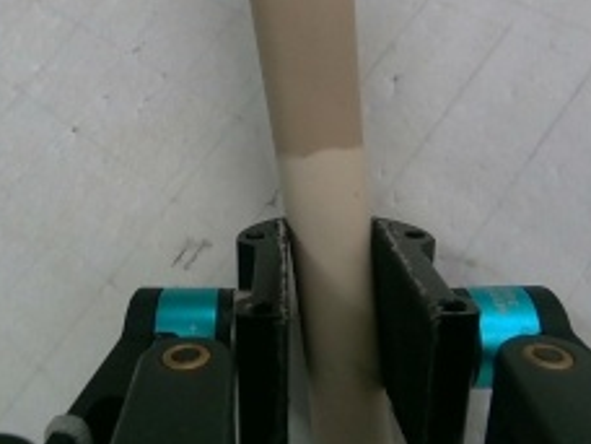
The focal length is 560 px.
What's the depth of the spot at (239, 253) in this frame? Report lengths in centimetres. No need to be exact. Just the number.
9
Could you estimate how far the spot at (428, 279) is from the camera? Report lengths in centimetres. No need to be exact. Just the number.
8
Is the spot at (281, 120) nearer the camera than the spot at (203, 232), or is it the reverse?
spot at (281, 120)
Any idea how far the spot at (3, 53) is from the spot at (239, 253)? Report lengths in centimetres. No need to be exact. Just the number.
11
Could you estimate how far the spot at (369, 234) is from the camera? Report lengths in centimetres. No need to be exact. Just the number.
9
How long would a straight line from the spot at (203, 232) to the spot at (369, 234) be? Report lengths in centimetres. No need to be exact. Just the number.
4
